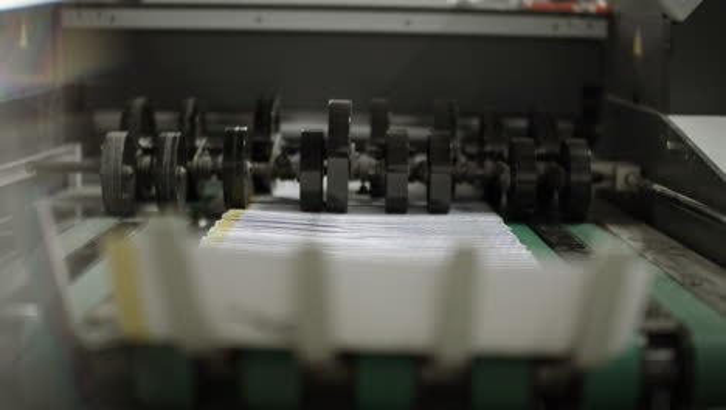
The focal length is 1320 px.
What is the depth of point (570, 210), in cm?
115.8
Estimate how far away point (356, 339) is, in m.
0.796
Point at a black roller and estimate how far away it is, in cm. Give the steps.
Location: (338, 154)
Edge pixels: (337, 211), (340, 100)
Apparent size = √((340 - 337)² + (211 - 100)²) = 111 px
Physical size ≈ 9.5 cm
Distance from the camera = focal length × physical size / apparent size = 1320 × 9.5 / 111 = 113.0 cm
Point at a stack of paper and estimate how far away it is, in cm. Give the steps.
Location: (371, 232)
Edge pixels: (213, 229), (517, 238)
Apparent size = √((517 - 213)² + (238 - 229)²) = 304 px
Physical size ≈ 24.2 cm
Distance from the camera = focal length × physical size / apparent size = 1320 × 24.2 / 304 = 105.1 cm
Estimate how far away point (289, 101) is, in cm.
143.9
